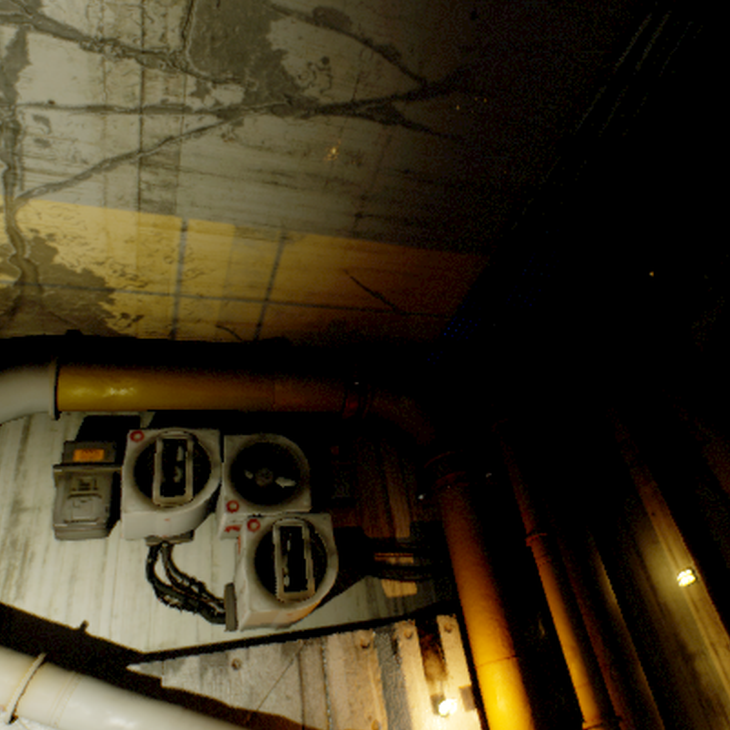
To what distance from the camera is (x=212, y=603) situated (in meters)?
5.50

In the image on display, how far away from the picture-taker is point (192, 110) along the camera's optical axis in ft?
14.1

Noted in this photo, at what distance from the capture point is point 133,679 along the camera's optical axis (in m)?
4.83

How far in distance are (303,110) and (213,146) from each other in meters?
0.77

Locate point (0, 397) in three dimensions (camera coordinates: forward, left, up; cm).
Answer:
(541, 315, -26)

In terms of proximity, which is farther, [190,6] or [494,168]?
[494,168]

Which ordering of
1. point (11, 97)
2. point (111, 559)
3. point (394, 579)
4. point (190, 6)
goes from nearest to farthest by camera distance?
point (190, 6) → point (11, 97) → point (111, 559) → point (394, 579)

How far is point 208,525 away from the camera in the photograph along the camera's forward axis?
5.92 meters

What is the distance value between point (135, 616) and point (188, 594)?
0.44 meters

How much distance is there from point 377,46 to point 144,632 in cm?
510

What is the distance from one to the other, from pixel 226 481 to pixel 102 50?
142 inches

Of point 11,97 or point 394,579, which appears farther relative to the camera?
point 394,579

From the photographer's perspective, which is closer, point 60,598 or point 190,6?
point 190,6

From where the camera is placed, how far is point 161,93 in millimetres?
4178

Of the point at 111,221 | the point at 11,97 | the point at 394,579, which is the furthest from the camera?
the point at 394,579

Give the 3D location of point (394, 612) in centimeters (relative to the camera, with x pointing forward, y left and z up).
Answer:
(595, -32, -242)

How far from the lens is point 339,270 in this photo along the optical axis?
19.7 ft

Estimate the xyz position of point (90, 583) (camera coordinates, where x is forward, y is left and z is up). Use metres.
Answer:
(5.38, 2.34, -1.85)

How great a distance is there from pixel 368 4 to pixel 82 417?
186 inches

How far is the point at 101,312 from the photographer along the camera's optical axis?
19.7 feet

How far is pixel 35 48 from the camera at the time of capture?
3.82 meters

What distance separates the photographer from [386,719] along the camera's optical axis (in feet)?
16.9

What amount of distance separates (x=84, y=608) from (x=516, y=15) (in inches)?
230
